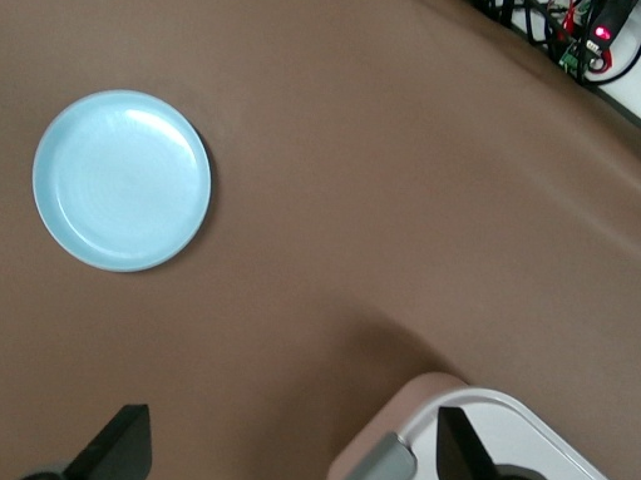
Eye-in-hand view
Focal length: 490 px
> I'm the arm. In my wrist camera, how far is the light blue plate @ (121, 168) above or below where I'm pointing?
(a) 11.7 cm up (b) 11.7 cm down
a
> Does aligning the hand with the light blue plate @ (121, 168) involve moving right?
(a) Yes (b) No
b
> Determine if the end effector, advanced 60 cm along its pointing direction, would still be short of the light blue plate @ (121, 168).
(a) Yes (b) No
b
